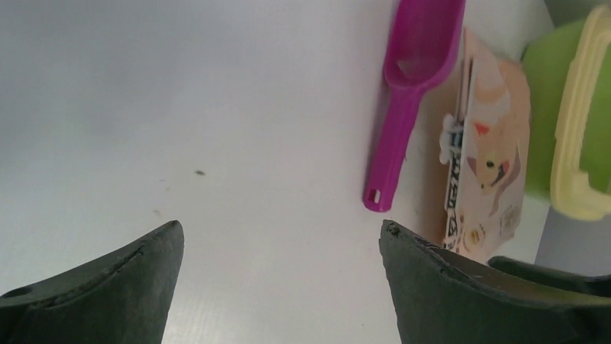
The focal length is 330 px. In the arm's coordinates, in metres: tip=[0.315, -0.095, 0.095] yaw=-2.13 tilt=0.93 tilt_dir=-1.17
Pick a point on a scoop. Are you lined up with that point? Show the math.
Scoop: at (427, 26)
Spot straight below the gripper: (200, 197)
Gap right in the image ≈ 0.186 m
Gap up in the image ≈ 0.128 m
Image right, in the arm's axes = (cos(yaw), sin(yaw)) = (cos(-2.13), sin(-2.13)) = (-0.531, -0.848)
Image up, in the arm's axes = (-sin(yaw), cos(yaw)) = (0.848, -0.531)
Move = gap right * image right + gap up * image up = 0.186 * (-0.531, -0.848) + 0.128 * (0.848, -0.531) = (0.010, -0.226) m
Target = tip + move = (0.315, -0.095) + (0.010, -0.226) = (0.325, -0.321) m
Distance to move = sqrt(0.010^2 + (-0.226)^2) = 0.226 m
Lined up (within 0.02 m)? 0.226 >= 0.02, so no
